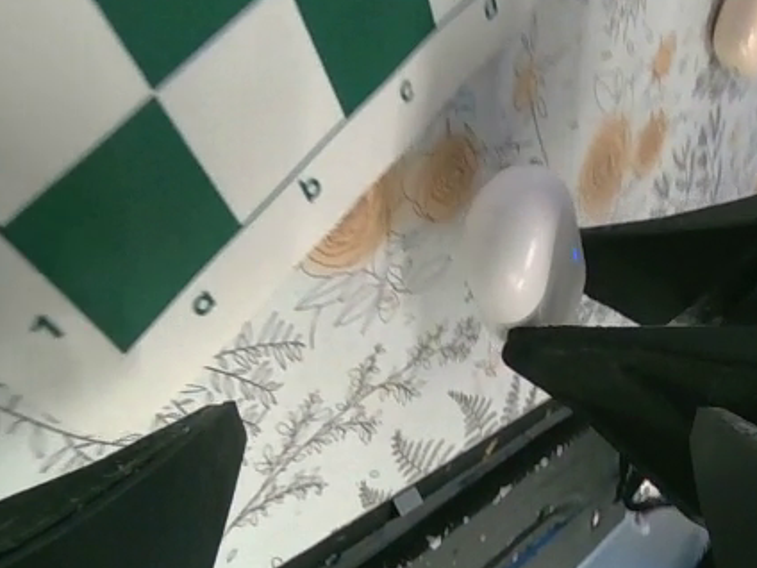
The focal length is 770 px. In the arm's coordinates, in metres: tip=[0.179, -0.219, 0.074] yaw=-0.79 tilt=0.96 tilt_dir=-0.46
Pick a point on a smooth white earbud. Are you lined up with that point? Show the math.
Smooth white earbud: at (524, 261)
Spot straight below the gripper: (243, 310)
Error right in the picture ~ 0.059 m
Error up in the picture ~ 0.000 m
Picture right, in the arm's axes = (cos(yaw), sin(yaw)) = (cos(-0.79), sin(-0.79)) = (0.704, -0.710)
Picture up, in the arm's axes = (-sin(yaw), cos(yaw)) = (0.710, 0.704)
Move = error right * picture right + error up * picture up = 0.059 * (0.704, -0.710) + 0.000 * (0.710, 0.704) = (0.042, -0.042) m
Goal = tip + move = (0.179, -0.219) + (0.042, -0.042) = (0.221, -0.261) m
Distance to move = sqrt(0.042**2 + (-0.042)**2) = 0.059 m
Lined up (within 0.02 m)? 0.059 >= 0.02, so no
